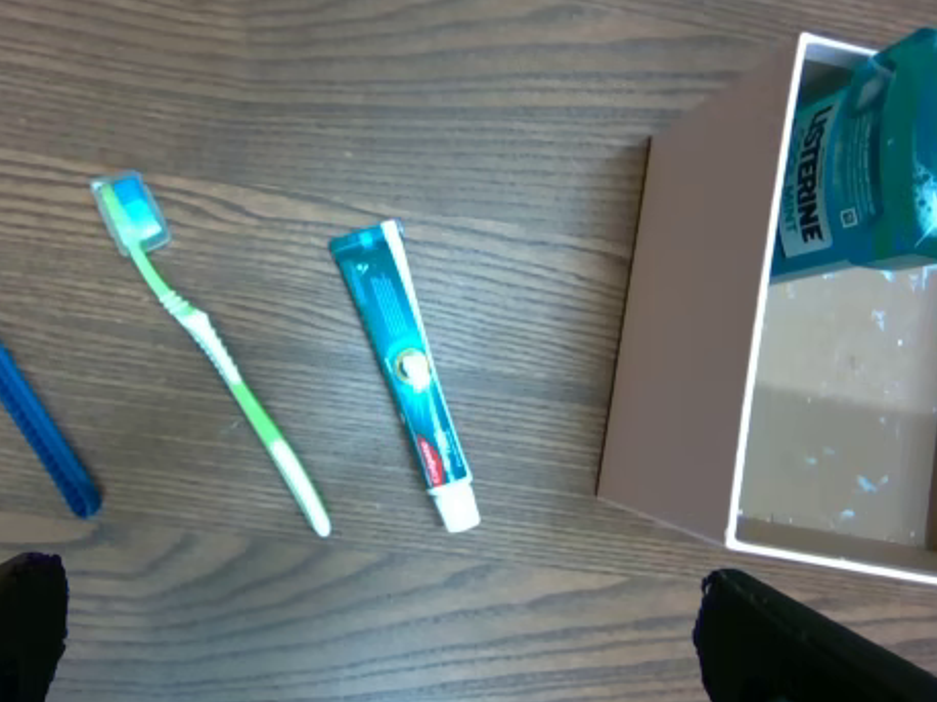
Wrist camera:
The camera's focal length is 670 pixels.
Estimate the distance from the fingertips to the teal bottle. Reply in plain English.
Answer: 22 cm.
fingertips—the toothpaste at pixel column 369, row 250 distance? Reply in plain English.
Answer: Approximately 23 cm.
